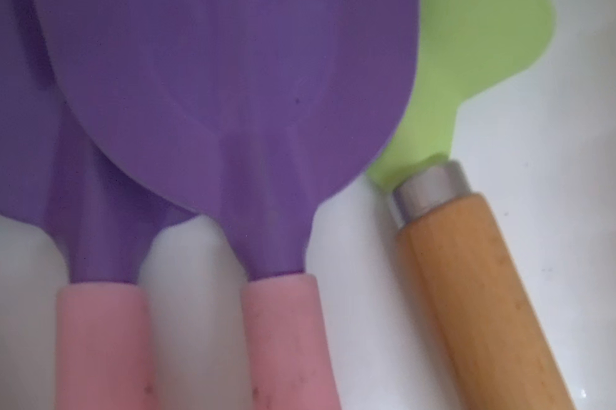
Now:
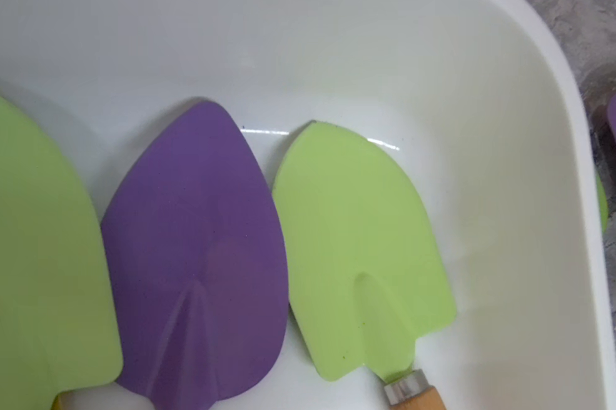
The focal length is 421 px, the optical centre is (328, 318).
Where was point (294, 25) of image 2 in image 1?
out of view
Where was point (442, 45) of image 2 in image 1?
out of view
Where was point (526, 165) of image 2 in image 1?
out of view
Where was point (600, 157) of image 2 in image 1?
out of view
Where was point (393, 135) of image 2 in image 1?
out of view
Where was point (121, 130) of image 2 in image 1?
out of view
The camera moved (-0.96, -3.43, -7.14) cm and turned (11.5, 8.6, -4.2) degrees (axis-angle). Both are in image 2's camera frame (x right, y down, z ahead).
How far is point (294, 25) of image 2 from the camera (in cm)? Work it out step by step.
Same point in image 1: out of view, so can't triangulate
Estimated depth ≈ 12.8 cm
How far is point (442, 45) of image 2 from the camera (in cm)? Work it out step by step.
Same point in image 1: out of view, so can't triangulate
Estimated depth ≈ 13.7 cm
